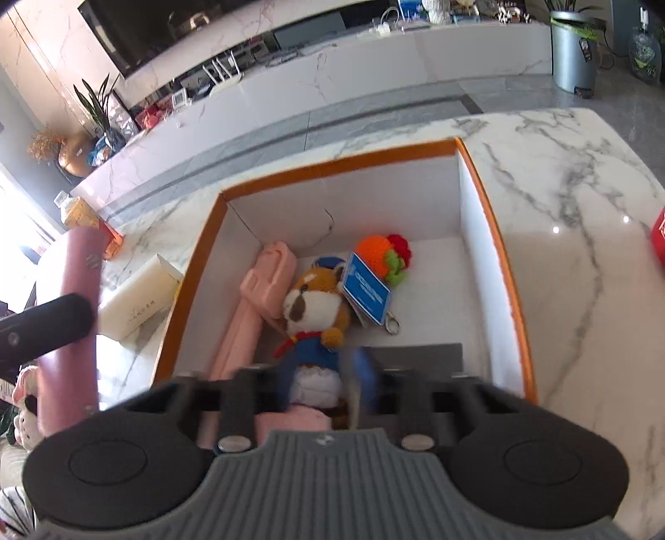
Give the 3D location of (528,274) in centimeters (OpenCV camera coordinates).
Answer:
(18.6, -0.4, 24.8)

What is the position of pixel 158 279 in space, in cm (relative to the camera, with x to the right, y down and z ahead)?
(-22.1, 0.1, 35.8)

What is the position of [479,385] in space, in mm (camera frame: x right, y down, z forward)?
(42, 30, 77)

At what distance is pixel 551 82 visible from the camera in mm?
1059

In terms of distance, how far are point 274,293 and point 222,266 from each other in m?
0.052

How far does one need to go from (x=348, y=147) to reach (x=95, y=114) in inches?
82.82

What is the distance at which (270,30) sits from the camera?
1.311 metres

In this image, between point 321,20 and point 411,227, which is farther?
point 321,20

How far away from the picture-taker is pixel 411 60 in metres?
1.204

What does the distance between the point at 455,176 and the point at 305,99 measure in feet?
4.898

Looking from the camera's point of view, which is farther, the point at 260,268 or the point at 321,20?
the point at 321,20

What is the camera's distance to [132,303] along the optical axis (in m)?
0.359

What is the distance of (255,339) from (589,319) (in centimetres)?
29.7

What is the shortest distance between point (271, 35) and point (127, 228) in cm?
148.0

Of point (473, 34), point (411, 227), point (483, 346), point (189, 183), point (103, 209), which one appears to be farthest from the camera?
point (103, 209)

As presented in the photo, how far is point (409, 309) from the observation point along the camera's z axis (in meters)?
0.267

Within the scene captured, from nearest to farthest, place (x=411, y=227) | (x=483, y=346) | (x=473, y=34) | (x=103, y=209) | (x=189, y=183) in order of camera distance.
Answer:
(x=483, y=346), (x=411, y=227), (x=473, y=34), (x=189, y=183), (x=103, y=209)

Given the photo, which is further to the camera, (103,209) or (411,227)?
(103,209)

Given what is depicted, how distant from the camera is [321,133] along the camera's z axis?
1315mm

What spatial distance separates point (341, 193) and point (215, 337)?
16.2 centimetres

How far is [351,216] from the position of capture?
0.284 m

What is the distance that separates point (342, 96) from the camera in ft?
4.635

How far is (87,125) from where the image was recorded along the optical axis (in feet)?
5.258
